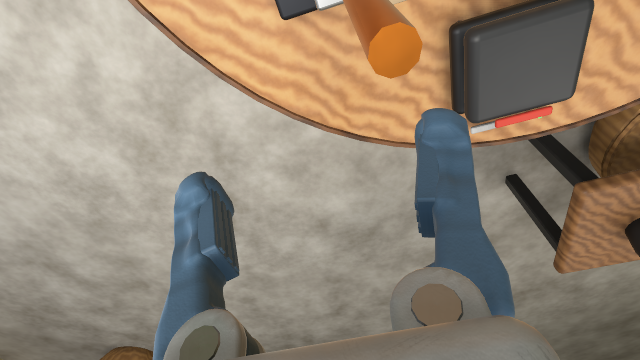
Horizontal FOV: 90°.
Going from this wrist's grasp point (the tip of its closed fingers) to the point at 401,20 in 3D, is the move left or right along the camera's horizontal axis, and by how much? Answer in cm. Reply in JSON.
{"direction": "right", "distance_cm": 3.3}

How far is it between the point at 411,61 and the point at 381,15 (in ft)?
0.078

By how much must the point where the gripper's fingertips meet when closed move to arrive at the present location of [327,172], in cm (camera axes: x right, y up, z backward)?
(4.1, 3.4, -159.6)

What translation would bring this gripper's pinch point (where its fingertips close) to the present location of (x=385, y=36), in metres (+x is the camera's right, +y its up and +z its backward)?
(0.027, 0.050, -0.003)

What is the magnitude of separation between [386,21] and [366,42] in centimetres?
1.1

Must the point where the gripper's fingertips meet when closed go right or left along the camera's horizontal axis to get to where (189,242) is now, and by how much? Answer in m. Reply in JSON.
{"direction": "left", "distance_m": 0.038}

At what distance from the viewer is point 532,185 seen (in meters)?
1.825

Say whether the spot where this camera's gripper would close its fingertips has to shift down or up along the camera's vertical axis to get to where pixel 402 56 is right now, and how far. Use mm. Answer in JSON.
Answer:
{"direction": "up", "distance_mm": 44}

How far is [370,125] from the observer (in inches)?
24.84

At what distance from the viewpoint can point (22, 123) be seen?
1.481 metres

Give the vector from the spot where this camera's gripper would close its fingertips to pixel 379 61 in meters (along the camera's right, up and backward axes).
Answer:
(0.026, 0.042, -0.009)

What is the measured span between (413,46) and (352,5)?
0.067 metres

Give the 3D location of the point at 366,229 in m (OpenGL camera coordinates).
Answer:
(0.289, -0.308, -2.015)

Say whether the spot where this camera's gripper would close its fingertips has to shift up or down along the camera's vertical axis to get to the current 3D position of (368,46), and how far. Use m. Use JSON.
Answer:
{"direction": "up", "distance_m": 0.048}

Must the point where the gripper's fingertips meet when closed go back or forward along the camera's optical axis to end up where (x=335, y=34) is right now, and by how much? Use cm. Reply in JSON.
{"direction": "forward", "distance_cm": 39.9}

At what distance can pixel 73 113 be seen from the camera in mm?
1458

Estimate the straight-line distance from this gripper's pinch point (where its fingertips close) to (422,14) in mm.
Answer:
488

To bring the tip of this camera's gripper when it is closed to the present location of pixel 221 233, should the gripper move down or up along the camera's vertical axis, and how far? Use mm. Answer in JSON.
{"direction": "down", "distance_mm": 23}

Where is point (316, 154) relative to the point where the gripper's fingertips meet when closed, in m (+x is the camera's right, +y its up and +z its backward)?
(-0.016, 0.123, -1.520)

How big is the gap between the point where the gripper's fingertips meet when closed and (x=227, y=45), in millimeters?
481
